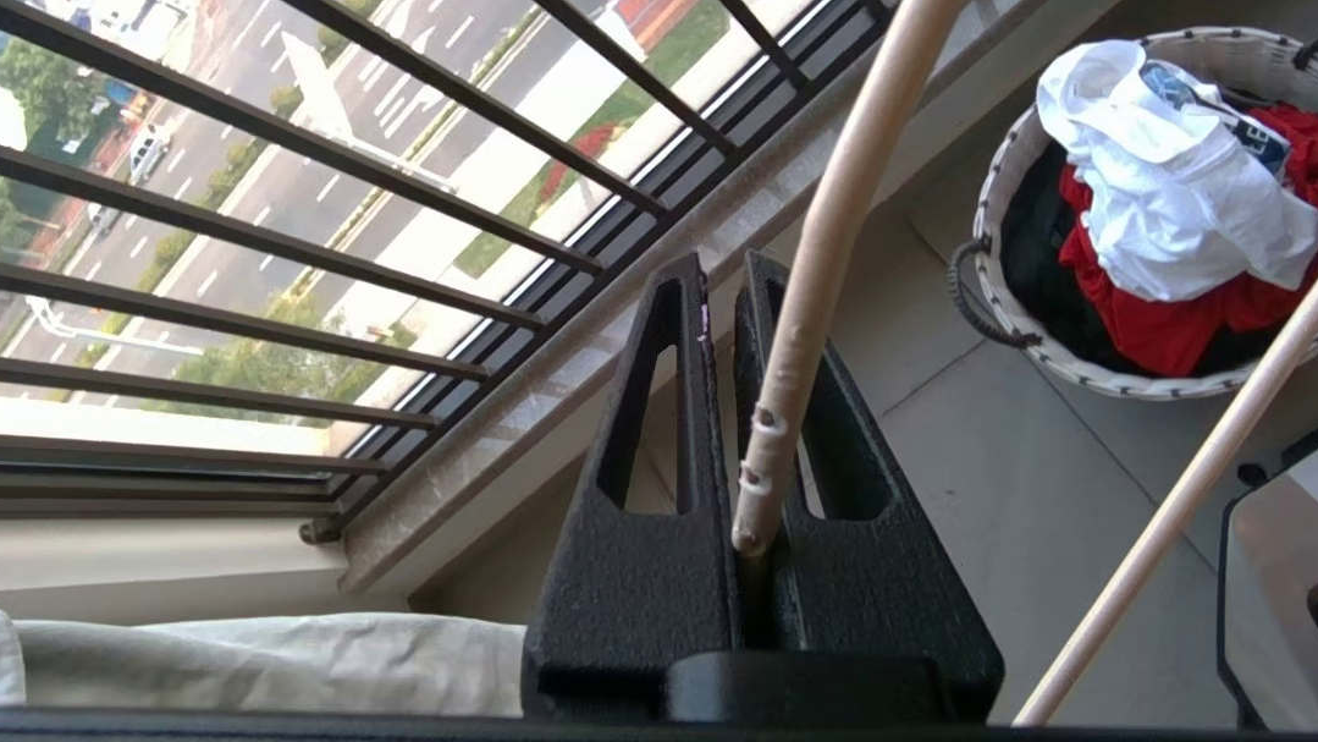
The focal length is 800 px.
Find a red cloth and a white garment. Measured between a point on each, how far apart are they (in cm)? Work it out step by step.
Red cloth: at (1162, 330), depth ≈ 80.8 cm
White garment: at (1194, 220), depth ≈ 68.0 cm
Offset across the image ≈ 11.2 cm
Depth offset = 80.8 - 68.0 = 12.8 cm
Distance = √(offset across the image² + depth offset²) = √(11.2² + 12.8²) = 17.0 cm
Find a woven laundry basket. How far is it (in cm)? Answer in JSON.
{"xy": [1248, 59], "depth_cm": 79.0}
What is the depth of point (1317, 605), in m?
0.75
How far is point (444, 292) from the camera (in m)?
1.06
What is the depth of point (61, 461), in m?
1.04
